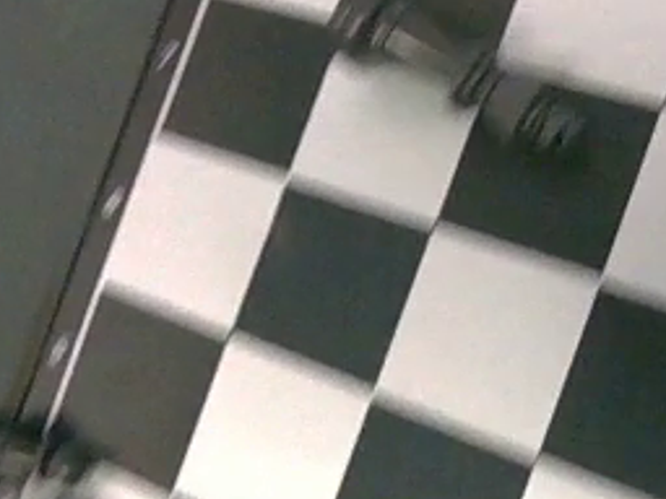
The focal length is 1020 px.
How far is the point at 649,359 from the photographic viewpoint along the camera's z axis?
0.159 metres

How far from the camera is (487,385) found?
0.170 metres

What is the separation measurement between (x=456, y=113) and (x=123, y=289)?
0.075 m

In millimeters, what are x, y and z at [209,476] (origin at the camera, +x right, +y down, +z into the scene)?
(-22, 42, 190)

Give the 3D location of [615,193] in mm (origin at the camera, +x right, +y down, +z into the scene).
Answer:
(47, -9, 166)

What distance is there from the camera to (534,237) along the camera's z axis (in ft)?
0.562

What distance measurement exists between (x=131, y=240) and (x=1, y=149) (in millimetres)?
58

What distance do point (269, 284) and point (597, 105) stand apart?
0.068 meters

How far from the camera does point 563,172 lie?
0.562 ft

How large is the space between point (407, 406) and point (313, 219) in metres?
0.039

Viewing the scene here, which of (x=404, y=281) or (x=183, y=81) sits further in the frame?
(x=183, y=81)

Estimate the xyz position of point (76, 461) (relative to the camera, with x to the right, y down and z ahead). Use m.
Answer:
(-0.048, 0.041, 0.199)

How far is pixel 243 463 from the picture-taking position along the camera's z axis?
18.8cm

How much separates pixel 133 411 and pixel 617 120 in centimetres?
10.6

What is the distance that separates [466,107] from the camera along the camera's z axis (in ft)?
0.577

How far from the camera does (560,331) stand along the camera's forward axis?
6.54 inches

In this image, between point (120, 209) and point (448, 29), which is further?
point (120, 209)

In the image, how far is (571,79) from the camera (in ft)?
0.570

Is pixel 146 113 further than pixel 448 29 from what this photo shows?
Yes

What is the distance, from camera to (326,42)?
196 mm

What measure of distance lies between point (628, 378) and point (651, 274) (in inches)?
0.68
